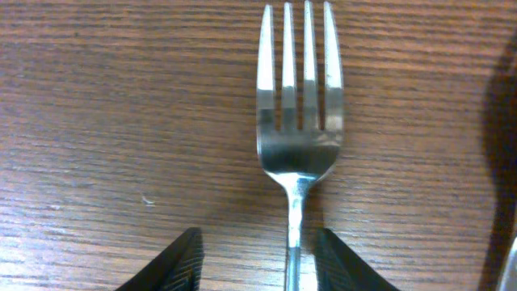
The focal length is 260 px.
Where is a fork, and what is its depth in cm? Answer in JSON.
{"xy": [299, 152], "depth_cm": 8.6}
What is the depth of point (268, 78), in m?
0.09
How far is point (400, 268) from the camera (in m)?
0.10
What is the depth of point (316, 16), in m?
0.09
